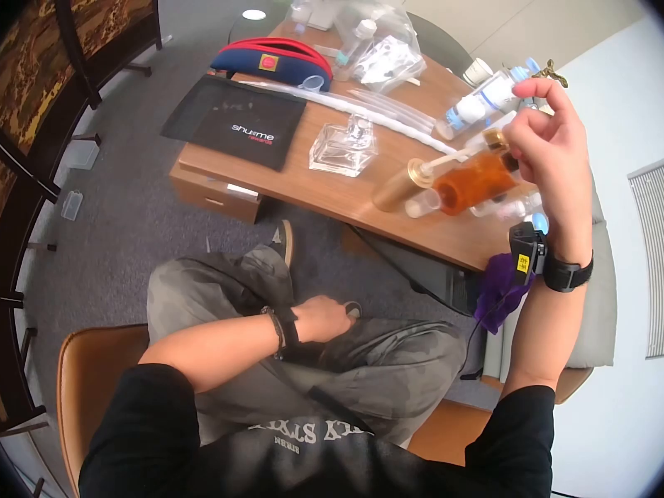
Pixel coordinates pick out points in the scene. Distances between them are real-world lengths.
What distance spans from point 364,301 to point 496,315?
644 millimetres

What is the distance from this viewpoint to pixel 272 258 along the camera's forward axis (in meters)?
0.81

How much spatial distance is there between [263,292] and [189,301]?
39.8 centimetres

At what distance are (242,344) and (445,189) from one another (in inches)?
15.49

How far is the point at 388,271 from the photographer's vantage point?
105.6 centimetres

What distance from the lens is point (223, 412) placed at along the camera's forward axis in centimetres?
33.5

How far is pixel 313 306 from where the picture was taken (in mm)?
408

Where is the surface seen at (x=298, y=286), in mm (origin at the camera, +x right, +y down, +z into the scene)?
(-117, 131, 889)

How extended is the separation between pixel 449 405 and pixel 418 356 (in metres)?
0.31

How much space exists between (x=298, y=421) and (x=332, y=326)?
167 millimetres

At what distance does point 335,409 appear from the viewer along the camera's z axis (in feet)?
1.42

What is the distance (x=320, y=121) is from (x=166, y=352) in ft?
1.25

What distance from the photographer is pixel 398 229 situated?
354 millimetres

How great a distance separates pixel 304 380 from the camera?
516 mm

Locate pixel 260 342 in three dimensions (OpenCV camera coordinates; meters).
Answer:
(-0.100, 0.130, 0.330)

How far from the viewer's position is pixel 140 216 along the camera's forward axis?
0.74 m

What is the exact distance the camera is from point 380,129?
14.61 inches

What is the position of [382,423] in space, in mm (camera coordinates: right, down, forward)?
(97, 337, 404)
